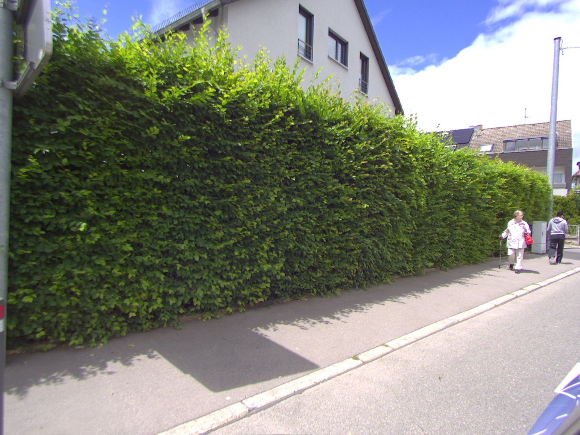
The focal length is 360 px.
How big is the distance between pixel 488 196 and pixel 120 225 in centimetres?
1060

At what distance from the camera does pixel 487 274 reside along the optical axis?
8737 mm

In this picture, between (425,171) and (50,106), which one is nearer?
(50,106)

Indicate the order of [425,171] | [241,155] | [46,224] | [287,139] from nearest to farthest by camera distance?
1. [46,224]
2. [241,155]
3. [287,139]
4. [425,171]

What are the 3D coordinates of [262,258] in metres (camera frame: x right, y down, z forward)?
(-0.39, 0.56, 5.06)

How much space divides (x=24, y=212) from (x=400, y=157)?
607cm

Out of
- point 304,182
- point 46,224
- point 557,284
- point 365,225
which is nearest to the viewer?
point 46,224

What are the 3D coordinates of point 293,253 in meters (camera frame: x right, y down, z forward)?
(0.05, 0.54, 5.62)

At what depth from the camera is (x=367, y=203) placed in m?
5.95

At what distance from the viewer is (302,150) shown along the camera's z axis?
5.40 m

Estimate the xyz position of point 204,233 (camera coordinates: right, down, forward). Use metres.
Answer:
(-1.10, 0.20, 4.59)

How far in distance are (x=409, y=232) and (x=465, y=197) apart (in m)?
2.94

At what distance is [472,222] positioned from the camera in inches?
385

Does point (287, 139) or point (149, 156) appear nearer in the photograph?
point (149, 156)

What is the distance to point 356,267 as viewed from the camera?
6601 millimetres

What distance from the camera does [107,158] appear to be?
373 cm

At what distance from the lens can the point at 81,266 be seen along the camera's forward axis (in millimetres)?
3604

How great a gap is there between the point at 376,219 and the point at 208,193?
3357 mm

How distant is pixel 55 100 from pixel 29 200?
1019mm

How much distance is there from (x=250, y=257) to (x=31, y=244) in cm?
256

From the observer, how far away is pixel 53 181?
11.2ft

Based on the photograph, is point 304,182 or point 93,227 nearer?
point 93,227

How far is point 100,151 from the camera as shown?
365 cm
